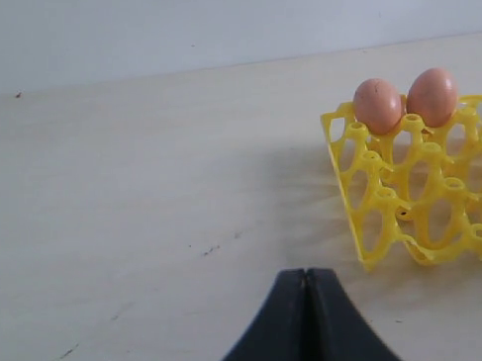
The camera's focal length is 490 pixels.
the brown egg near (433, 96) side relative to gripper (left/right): Right
